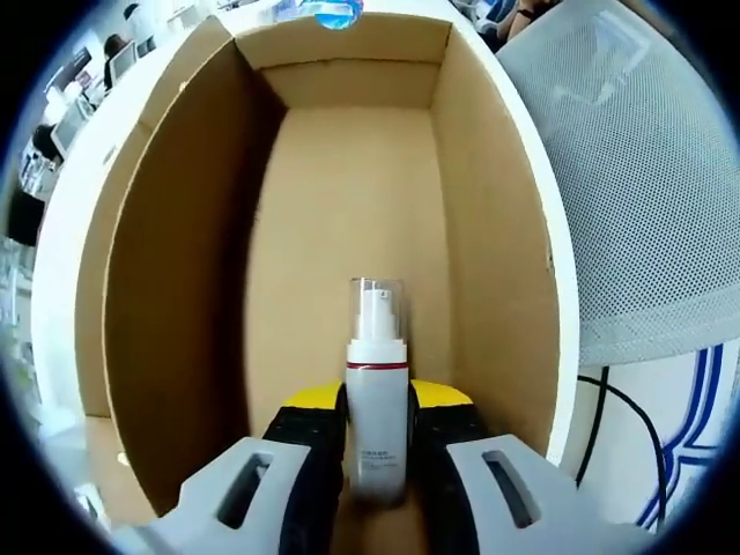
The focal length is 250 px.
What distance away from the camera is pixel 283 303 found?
13.9cm

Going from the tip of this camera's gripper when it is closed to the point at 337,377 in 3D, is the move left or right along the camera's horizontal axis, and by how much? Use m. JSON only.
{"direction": "left", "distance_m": 0.022}

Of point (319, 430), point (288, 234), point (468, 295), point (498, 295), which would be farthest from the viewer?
point (288, 234)

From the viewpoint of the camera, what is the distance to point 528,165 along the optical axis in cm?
6.5

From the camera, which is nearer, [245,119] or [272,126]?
[245,119]

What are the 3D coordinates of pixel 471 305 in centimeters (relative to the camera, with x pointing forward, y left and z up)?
(11.8, -4.7, -1.5)

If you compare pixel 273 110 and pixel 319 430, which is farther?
pixel 273 110

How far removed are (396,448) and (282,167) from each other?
18.9cm

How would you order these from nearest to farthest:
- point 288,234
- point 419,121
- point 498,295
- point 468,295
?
point 498,295
point 468,295
point 288,234
point 419,121

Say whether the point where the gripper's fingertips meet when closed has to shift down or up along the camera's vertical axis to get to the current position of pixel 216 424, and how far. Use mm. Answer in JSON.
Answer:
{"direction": "down", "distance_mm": 38}

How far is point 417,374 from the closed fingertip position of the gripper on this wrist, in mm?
30

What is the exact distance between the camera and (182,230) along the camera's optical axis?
93 millimetres

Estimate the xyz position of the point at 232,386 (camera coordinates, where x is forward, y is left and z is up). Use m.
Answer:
(0.124, 0.093, -0.071)

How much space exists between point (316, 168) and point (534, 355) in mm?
169

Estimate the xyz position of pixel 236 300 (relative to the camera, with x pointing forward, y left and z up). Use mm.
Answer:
(137, 91, -16)

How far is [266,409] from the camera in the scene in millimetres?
124

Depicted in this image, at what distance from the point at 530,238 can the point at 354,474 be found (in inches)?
4.96

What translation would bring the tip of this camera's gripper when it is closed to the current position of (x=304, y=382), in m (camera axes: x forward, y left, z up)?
(0.007, 0.041, -0.013)

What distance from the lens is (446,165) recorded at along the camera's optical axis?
14.8cm

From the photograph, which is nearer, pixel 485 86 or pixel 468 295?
pixel 485 86

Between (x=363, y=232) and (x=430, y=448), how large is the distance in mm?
124

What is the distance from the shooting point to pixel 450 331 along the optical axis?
0.142m

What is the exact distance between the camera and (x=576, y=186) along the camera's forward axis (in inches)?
6.94

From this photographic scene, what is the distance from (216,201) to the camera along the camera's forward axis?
122mm

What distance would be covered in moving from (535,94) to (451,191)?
25.3 centimetres

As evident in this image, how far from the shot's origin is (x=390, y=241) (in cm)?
15.3

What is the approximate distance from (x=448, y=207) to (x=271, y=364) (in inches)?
5.89
